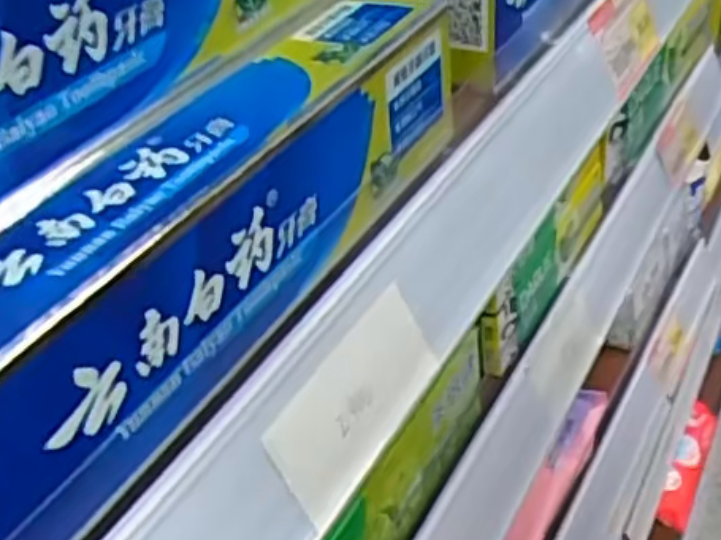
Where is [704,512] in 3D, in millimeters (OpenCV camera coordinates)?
(672, 473, 1771)

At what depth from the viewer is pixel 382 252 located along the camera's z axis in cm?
24.3

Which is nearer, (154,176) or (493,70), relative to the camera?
(154,176)

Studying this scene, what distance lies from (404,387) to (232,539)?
0.066 metres

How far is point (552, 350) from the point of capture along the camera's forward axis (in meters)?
0.437

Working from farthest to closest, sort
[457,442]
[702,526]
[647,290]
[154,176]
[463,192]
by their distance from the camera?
[702,526] > [647,290] > [457,442] > [463,192] > [154,176]

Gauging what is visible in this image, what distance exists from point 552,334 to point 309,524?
25.3 cm

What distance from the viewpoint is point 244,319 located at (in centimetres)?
20.1

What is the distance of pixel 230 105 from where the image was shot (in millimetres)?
212

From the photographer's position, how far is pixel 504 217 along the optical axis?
0.967 feet

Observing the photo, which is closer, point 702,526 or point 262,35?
point 262,35

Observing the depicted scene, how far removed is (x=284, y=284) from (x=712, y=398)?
190.9cm

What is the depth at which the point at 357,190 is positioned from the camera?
0.236m

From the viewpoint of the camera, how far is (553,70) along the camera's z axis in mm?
332

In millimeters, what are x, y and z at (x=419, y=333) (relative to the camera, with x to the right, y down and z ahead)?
(16, 17, 247)

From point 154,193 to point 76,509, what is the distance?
6.1cm

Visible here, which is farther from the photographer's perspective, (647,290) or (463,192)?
(647,290)

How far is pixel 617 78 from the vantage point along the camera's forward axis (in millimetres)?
375

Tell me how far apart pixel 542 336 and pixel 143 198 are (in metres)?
0.285

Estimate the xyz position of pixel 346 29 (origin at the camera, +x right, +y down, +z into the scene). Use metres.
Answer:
(-0.004, -0.067, 0.251)

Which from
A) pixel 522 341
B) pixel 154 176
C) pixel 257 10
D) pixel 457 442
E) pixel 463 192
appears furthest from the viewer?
pixel 522 341

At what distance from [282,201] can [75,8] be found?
0.058 m

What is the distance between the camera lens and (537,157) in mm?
317
